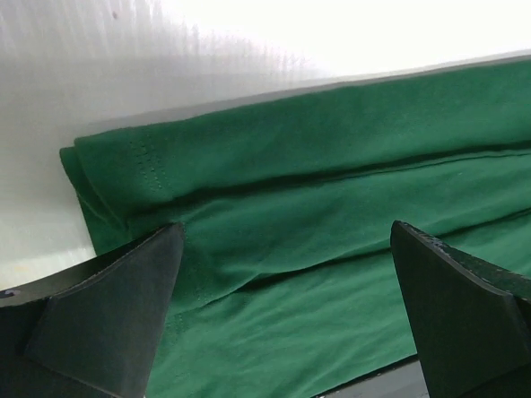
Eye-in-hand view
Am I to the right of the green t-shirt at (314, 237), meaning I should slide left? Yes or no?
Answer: no
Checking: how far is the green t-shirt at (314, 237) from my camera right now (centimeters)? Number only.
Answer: 17.4
